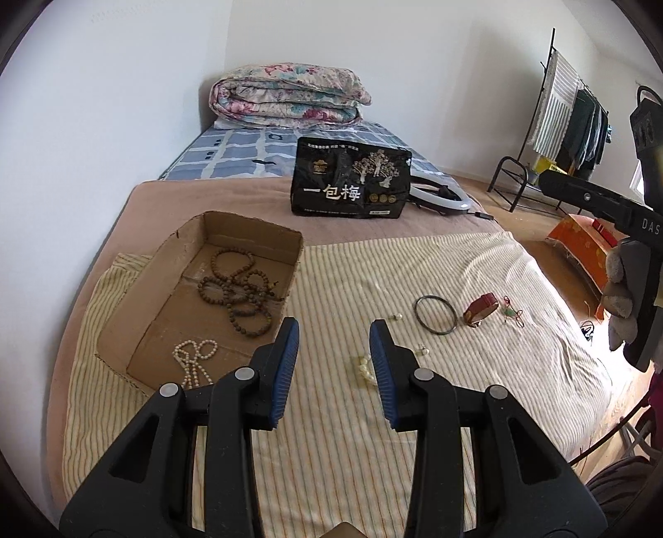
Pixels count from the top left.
(1) how far away is the point at x=410, y=200 from the camera in this shot
Answer in inches.
Solution: 23.9
(2) Check which of the point at x=350, y=435 and the point at x=328, y=133 is farther from the camera.
Solution: point at x=328, y=133
(3) Between the point at x=239, y=152 and the point at x=439, y=138, what's closest to the camera?
Solution: point at x=239, y=152
(4) Which is closer to the camera if you compare the point at x=429, y=138 and the point at x=131, y=126?
Solution: point at x=131, y=126
(5) Length of the straight line joining the point at x=429, y=138 and the point at x=350, y=435? Answer in inches.
Solution: 79.3
